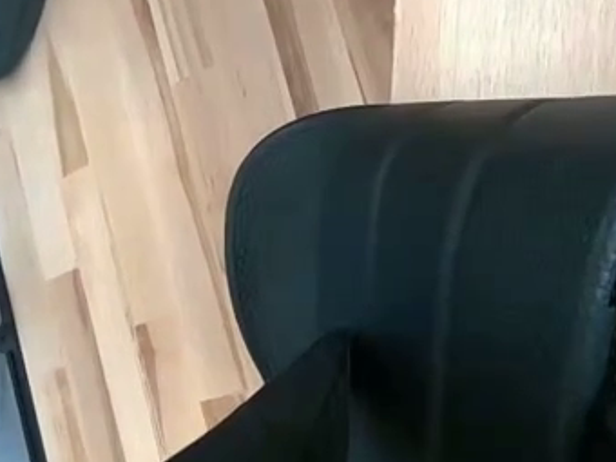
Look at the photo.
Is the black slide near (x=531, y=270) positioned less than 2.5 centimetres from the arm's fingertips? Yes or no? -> no
